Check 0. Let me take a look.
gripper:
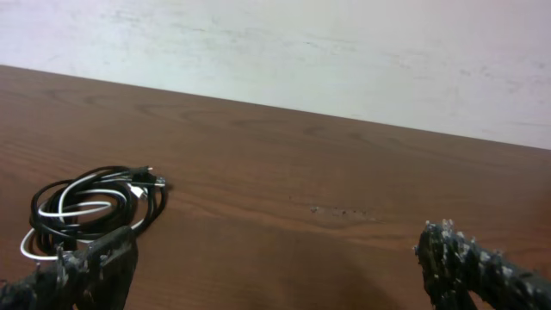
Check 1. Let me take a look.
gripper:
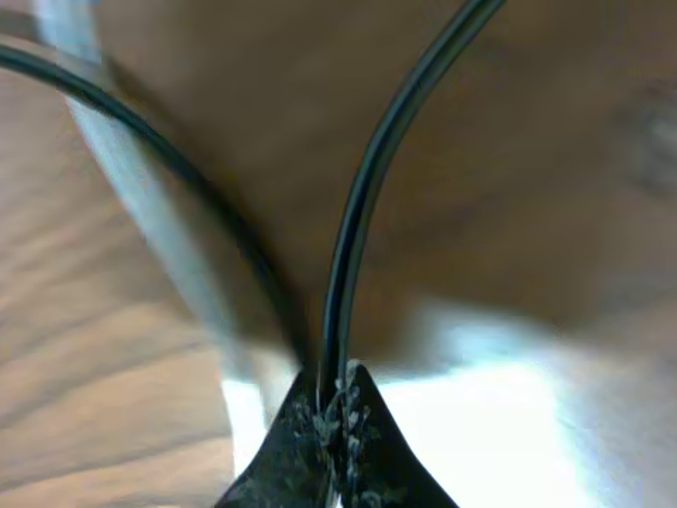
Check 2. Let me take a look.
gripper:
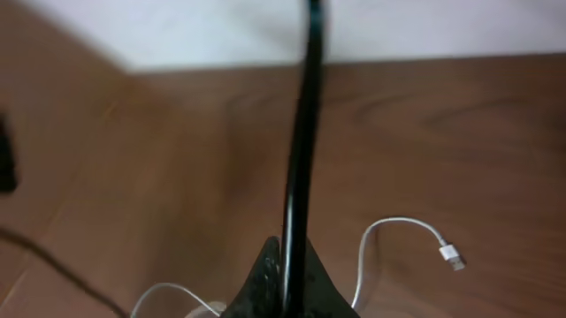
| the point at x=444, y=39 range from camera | 380 millimetres |
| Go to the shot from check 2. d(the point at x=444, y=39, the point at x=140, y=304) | 658 millimetres |
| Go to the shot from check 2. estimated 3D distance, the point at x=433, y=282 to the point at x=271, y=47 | 458 millimetres |
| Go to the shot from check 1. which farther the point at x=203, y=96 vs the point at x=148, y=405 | The point at x=148, y=405 |
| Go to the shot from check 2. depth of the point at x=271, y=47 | 546 millimetres |
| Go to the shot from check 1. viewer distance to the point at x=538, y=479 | 108 millimetres |
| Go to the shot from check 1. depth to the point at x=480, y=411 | 105 millimetres |
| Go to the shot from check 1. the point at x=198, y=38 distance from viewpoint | 93 millimetres |
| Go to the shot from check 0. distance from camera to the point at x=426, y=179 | 437 millimetres |
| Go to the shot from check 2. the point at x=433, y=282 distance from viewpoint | 318 millimetres |
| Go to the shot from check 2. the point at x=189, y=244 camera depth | 520 millimetres |
